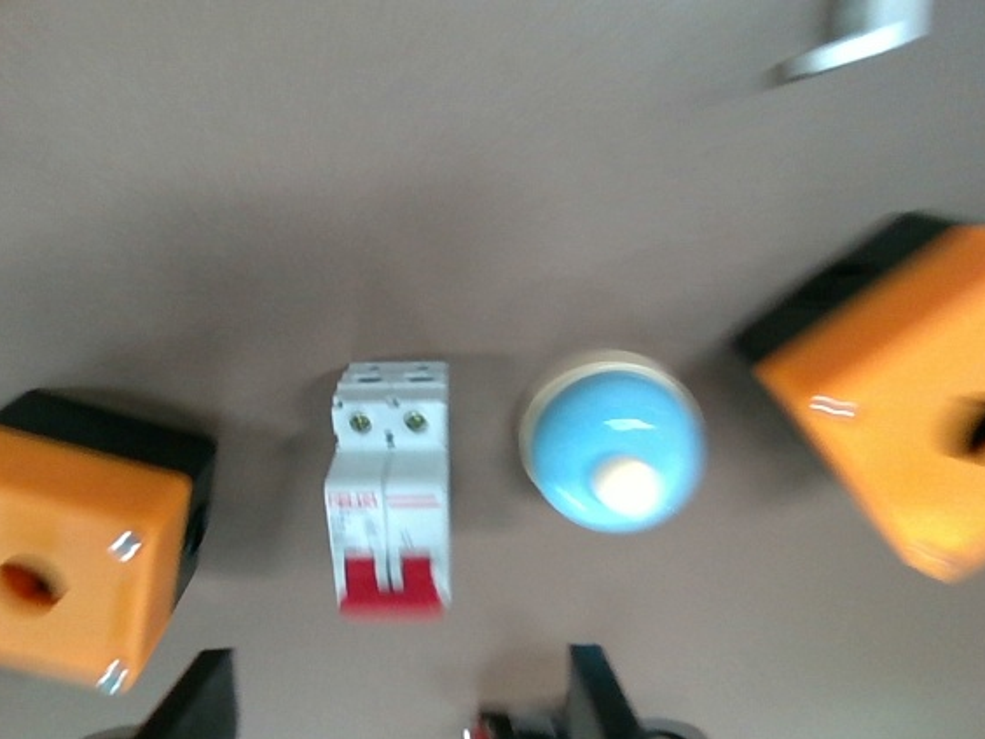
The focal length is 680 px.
**Question:** Would the blue-domed button @ column 612, row 441 remain out ahead of the end effector after it moves 10 cm forward? Yes or no?
**Answer:** No.

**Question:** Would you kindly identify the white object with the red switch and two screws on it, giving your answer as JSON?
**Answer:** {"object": "circuit breaker"}

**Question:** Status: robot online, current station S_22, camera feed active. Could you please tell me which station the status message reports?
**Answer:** Station S_22.

**Question:** What advance is still needed to bring the fingertips level with the breaker @ column 392, row 486, in centimeters? Number only.
**Answer:** 4.2

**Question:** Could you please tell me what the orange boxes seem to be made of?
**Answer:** They seem to be made of plastic.

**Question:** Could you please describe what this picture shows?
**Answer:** The picture shows a white circuit breaker with a red switch and a round blue dome with a white knob, lying between two orange and black boxes on a plain greyish surface, with dark gripper parts at the bottom edge.

**Question:** To point directly at the blue-domed button @ column 612, row 441, which way does the arm need to shift in the wrist camera view, upward or downward?
**Answer:** up

